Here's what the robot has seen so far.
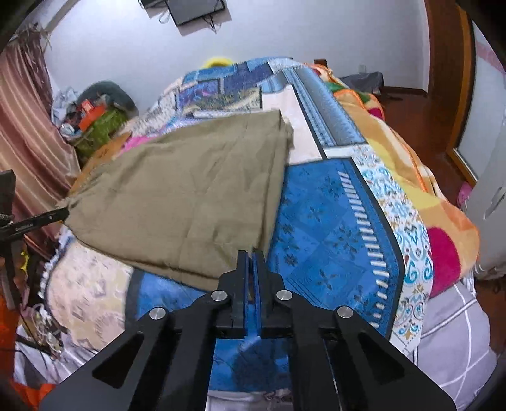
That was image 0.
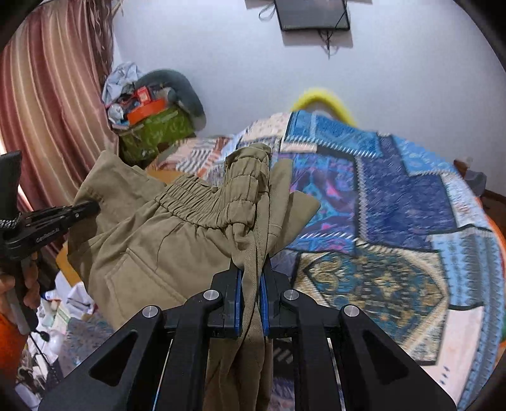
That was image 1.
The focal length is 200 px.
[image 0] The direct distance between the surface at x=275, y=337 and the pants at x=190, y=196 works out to 6.5 inches.
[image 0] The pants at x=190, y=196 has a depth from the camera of 7.8 inches.
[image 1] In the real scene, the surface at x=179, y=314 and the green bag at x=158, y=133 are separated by 53.6 inches, point to point.
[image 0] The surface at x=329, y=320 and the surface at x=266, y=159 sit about 8.4 inches from each other.
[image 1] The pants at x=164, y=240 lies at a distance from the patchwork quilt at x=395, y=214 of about 13.9 inches.
